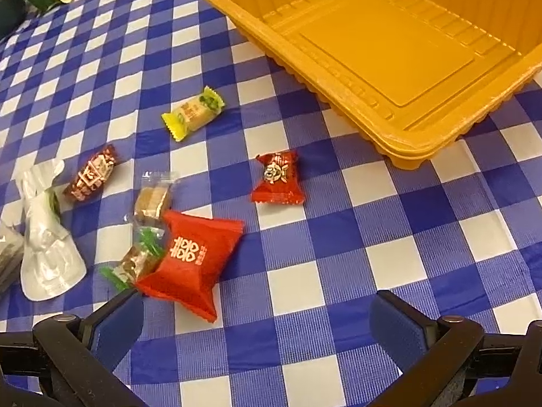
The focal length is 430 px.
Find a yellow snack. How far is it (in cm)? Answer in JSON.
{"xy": [205, 107], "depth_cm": 31.3}
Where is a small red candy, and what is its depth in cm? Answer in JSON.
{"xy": [201, 246], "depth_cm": 23.3}
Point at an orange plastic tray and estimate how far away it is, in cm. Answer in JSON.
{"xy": [413, 27], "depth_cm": 32.9}
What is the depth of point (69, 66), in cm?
43.1
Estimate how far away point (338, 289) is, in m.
0.224
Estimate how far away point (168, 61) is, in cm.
38.1
